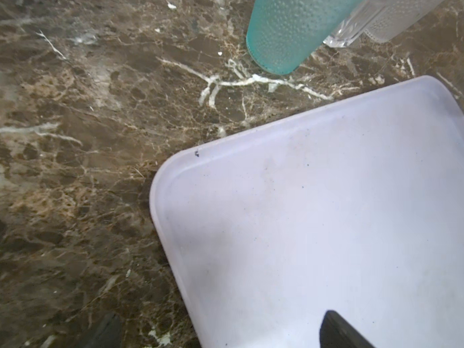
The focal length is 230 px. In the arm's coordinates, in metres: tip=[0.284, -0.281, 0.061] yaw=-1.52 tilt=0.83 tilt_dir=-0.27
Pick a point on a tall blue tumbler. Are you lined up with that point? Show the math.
Tall blue tumbler: at (291, 25)
Spot straight below the gripper: (190, 311)
Gap right in the picture ~ 0.060 m
Gap up in the picture ~ 0.188 m
Picture right, in the arm's axes = (cos(yaw), sin(yaw)) = (cos(-1.52), sin(-1.52)) = (0.051, -0.999)
Picture up, in the arm's axes = (-sin(yaw), cos(yaw)) = (0.999, 0.051)
Move = gap right * picture right + gap up * picture up = 0.060 * (0.051, -0.999) + 0.188 * (0.999, 0.051) = (0.191, -0.050) m
New position = tip + move = (0.284, -0.281) + (0.191, -0.050) = (0.475, -0.331) m
Distance to move = sqrt(0.191**2 + (-0.050)**2) = 0.197 m
Lined up (within 0.02 m)? 0.197 >= 0.02, so no
